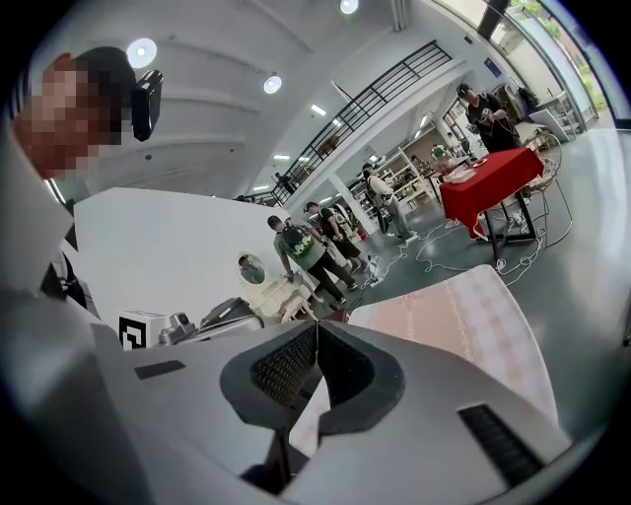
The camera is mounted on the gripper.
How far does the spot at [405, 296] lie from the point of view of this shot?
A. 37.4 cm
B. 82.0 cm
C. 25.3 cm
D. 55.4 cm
D

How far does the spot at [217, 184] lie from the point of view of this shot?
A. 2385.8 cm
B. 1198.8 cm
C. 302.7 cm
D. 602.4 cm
D

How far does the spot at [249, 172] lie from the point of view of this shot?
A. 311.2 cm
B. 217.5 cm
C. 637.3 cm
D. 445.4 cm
C

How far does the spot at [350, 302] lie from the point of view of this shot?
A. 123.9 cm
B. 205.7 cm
B

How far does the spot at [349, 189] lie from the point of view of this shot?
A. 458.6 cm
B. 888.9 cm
A

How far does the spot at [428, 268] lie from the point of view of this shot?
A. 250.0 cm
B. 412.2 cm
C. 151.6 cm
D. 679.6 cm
C

